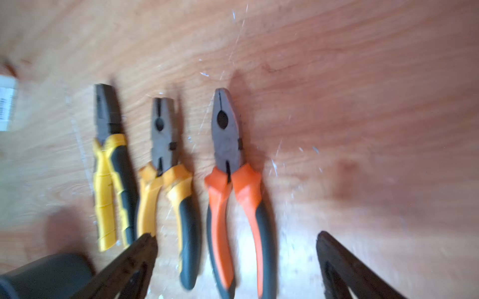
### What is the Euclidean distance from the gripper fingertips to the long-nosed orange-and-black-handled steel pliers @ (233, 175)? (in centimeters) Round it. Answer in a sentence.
The distance from the fingertips to the long-nosed orange-and-black-handled steel pliers @ (233, 175) is 4 centimetres.

